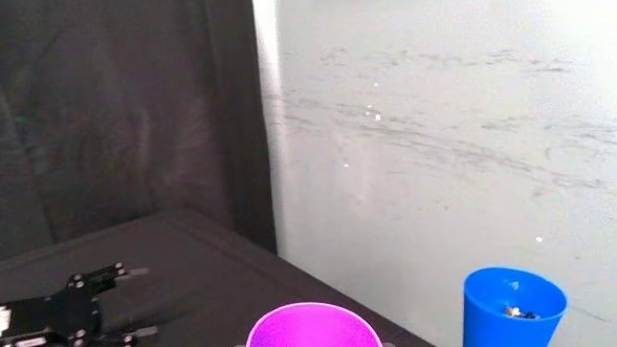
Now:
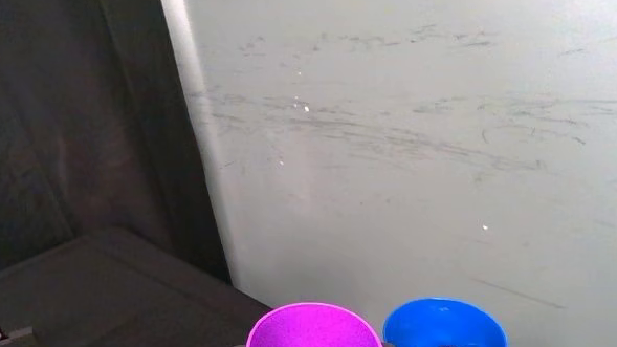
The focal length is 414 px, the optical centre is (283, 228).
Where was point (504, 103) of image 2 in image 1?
[570, 125]
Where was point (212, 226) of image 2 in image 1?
[270, 219]
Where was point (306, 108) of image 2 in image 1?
[377, 116]
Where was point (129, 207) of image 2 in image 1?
[202, 191]
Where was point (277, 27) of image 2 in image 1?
[359, 42]
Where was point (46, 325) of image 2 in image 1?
[135, 280]
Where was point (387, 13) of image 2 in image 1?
[467, 36]
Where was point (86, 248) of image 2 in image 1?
[164, 223]
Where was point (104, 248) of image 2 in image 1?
[180, 224]
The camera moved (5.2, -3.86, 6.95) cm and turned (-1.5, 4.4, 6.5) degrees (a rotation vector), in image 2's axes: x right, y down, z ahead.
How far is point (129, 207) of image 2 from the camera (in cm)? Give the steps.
Match in image 1: (202, 191)
Lens distortion: small
Without the rotation = (202, 191) rotated by (1.5, -4.4, -6.5) degrees = (164, 191)
Shift in x = 164 - 129 = 35 px
Pixels from centre = 164 - 283 = -119 px
Depth = (focal length · move right - pixels from centre · move ahead) / shift = (414 · 5.2 - (-119) · 6.95) / 35 = (2152.8 - (-827.05)) / 35 = 2979.85 / 35 = 85.1 cm
